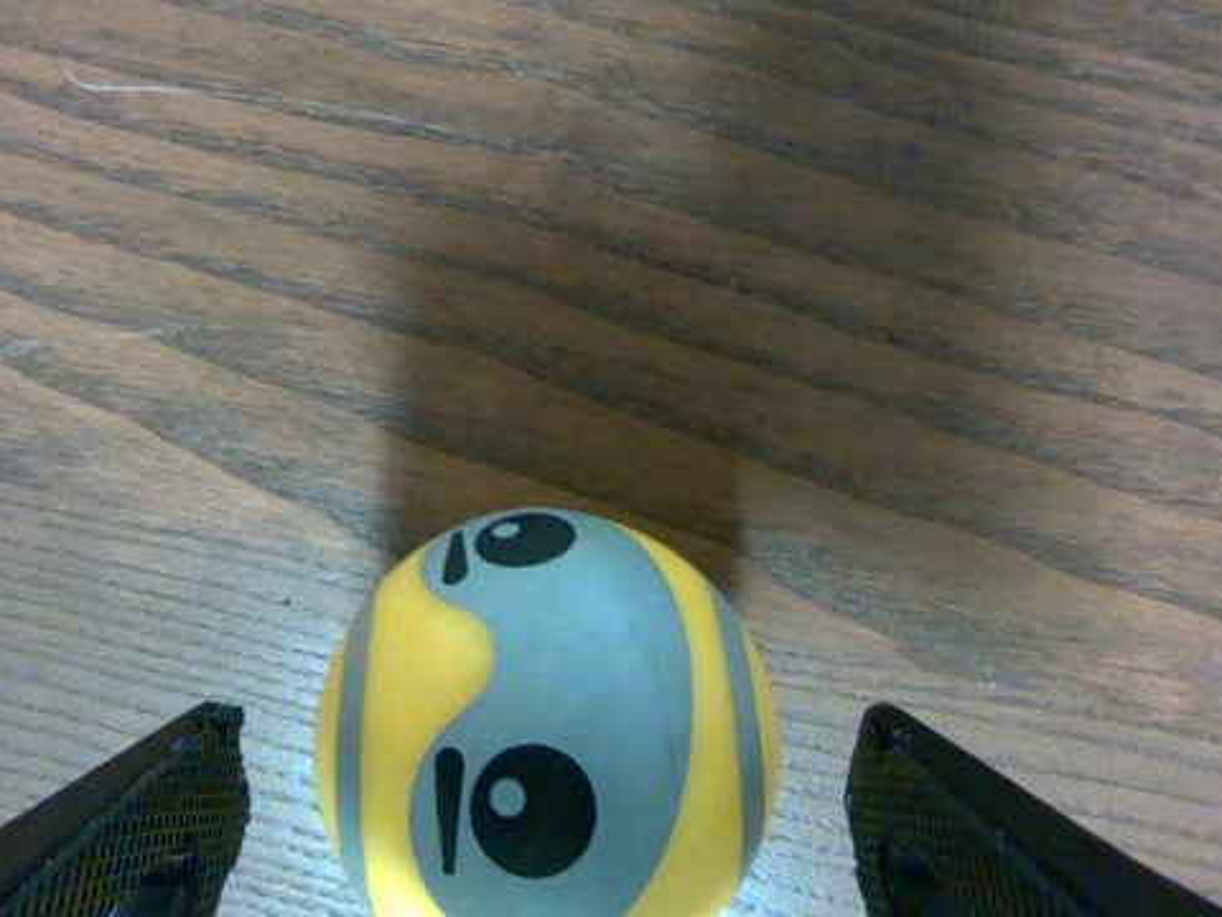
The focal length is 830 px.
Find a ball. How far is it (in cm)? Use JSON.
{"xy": [546, 714], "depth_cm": 8.3}
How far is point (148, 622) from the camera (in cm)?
14.3
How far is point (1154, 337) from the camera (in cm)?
12.7
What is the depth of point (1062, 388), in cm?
12.9
